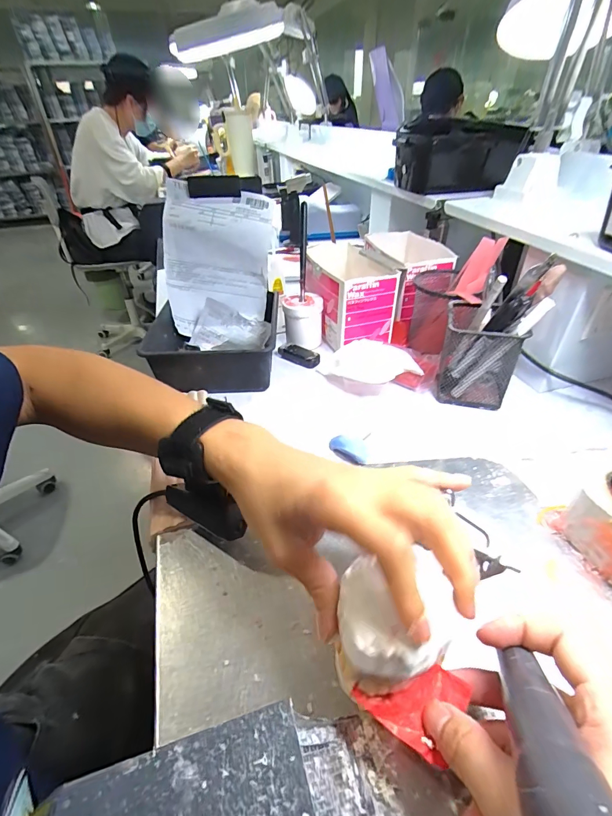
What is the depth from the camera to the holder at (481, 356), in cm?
43.0
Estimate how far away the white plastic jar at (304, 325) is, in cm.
52.7
